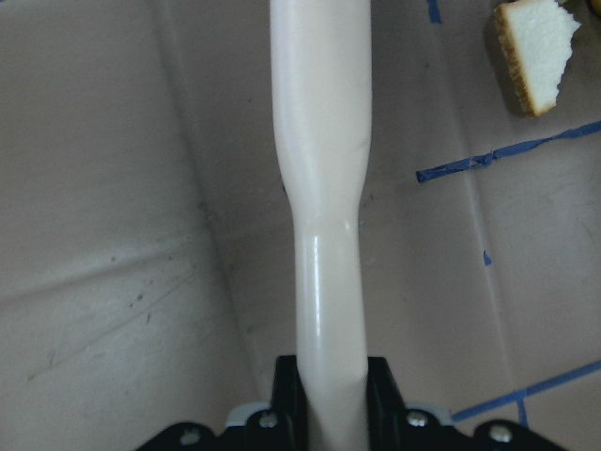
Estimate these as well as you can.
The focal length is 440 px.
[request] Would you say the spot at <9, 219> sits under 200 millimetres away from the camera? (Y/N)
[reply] N
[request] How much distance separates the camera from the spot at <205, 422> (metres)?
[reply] 0.36 metres
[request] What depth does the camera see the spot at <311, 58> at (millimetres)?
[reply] 144 millimetres
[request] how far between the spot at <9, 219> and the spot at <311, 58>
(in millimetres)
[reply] 292 millimetres
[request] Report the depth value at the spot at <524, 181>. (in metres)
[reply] 0.38 metres
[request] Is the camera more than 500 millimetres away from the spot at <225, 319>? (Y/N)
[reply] N
